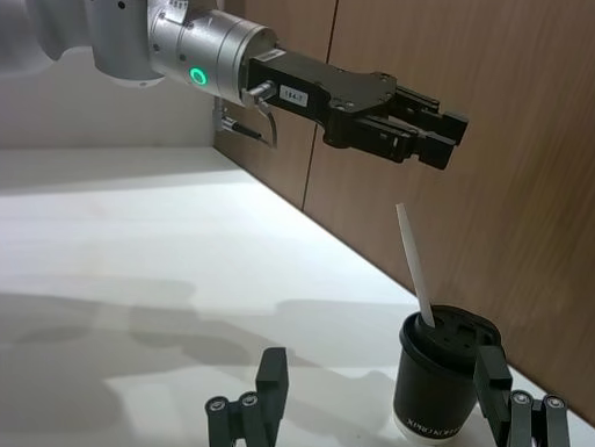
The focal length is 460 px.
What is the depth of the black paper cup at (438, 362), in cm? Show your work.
Physical span ~ 12.1 cm
Opposite edges: (409, 436), (461, 309)
Apparent span = sqrt((461 - 409)**2 + (436 - 309)**2) = 137 px
Depth = focal length * physical span / apparent span = 460 * 12.1 / 137 = 40.6 cm
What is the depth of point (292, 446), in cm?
37.8
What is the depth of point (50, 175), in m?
0.738
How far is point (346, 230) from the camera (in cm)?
73.1
